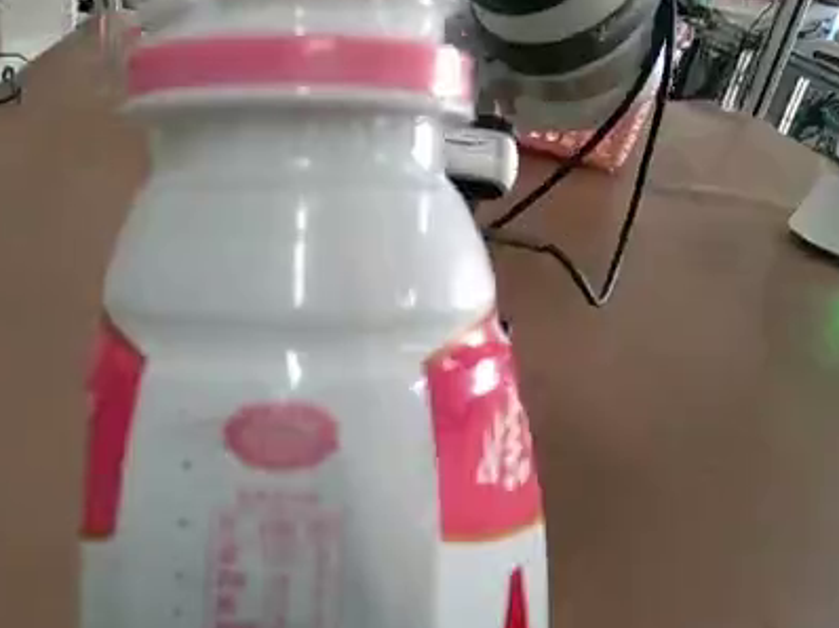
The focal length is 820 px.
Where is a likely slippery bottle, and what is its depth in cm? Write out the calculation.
Position in the image: (315, 551)
Endpoints: (93, 398), (517, 398)
Span in the image = 517 − 93 = 424 px
Physical span ≈ 4.8 cm
Depth = focal length × physical span ÷ span in the image = 820 × 4.8 ÷ 424 = 9.3 cm
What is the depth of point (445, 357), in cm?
8.9
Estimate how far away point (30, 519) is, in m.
0.396
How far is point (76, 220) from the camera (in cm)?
68.2
